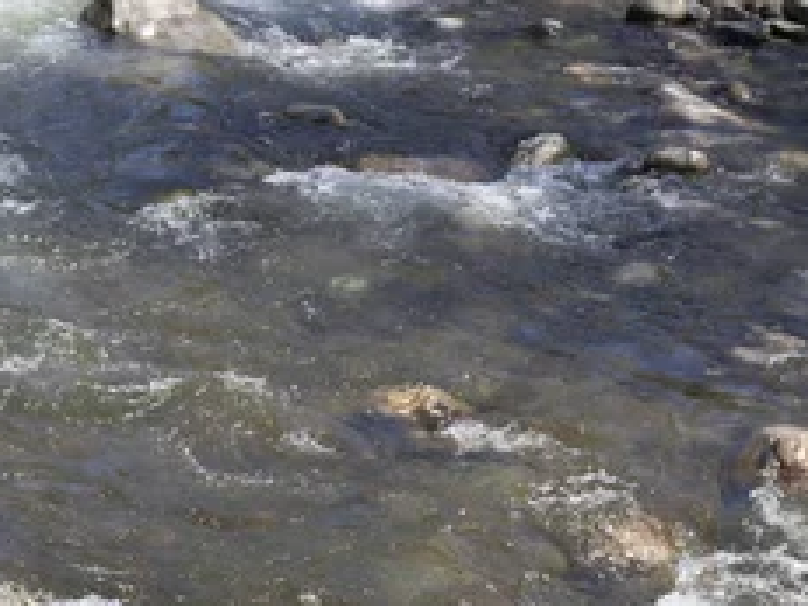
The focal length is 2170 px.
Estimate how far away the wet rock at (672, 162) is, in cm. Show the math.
Endpoints: (642, 158), (711, 162)
Actual span ≈ 35.3 cm
Apparent span = √((711 - 642)² + (162 - 158)²) = 69 px
Depth = focal length · actual span / apparent span = 2170 · 35.3 / 69 = 1110.2 cm
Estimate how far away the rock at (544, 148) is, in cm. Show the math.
Endpoints: (509, 159), (572, 148)
Actual span ≈ 32.7 cm
Apparent span = √((572 - 509)² + (159 - 148)²) = 64 px
Depth = focal length · actual span / apparent span = 2170 · 32.7 / 64 = 1108.7 cm
